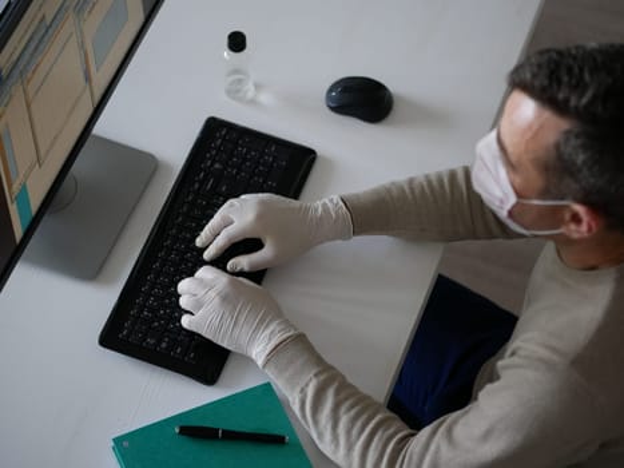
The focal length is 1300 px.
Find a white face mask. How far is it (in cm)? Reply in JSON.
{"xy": [503, 186], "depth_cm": 171.8}
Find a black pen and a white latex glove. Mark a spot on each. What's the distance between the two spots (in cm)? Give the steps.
Black pen: at (230, 435), depth ~ 174.7 cm
White latex glove: at (274, 229), depth ~ 187.7 cm
Difference across the image ~ 28.2 cm
Depth difference = 187.7 - 174.7 = 13.0 cm
Straight-line distance = sqrt(difference across the image**2 + depth difference**2) = sqrt(28.2**2 + 13.0**2) = 31.1 cm
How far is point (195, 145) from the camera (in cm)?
197.5
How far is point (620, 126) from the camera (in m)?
1.537
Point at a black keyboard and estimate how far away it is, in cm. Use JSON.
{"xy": [179, 254], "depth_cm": 188.8}
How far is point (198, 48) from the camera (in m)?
2.098
